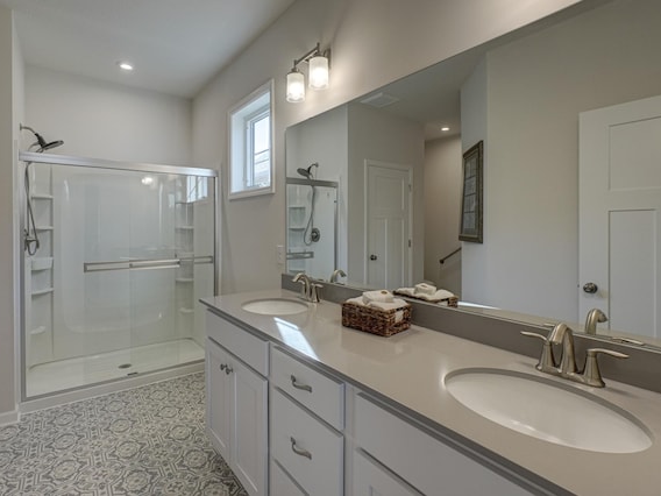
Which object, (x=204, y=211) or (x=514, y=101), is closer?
(x=514, y=101)

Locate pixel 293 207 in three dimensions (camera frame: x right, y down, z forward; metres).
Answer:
(-0.23, -0.26, 2.23)

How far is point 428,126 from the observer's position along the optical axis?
1444mm

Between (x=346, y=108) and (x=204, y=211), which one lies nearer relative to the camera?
(x=346, y=108)

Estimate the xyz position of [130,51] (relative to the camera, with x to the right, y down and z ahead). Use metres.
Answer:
(-1.54, -1.52, 2.72)

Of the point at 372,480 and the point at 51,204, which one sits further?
the point at 51,204

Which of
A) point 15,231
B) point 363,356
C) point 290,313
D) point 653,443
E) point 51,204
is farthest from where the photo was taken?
point 51,204

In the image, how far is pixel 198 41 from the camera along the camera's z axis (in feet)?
8.37

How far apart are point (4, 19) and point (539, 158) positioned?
3085 millimetres

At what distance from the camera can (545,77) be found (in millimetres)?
1055

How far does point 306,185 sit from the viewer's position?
213cm

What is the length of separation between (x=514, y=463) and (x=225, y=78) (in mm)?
3284

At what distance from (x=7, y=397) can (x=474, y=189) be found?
2.97 metres

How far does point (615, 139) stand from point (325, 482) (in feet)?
4.03

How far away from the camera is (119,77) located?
3.21 m

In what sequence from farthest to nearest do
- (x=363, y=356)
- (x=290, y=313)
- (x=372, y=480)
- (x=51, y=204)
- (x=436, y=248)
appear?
(x=51, y=204)
(x=290, y=313)
(x=436, y=248)
(x=363, y=356)
(x=372, y=480)

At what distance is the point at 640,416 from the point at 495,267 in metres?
0.58

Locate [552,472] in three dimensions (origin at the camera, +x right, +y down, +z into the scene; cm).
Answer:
(35, 35, 54)

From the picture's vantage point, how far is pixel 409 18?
4.76ft

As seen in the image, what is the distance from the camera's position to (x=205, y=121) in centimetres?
346

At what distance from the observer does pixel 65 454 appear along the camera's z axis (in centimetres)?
191

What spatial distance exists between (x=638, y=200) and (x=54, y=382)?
3.57m

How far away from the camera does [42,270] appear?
9.60 ft
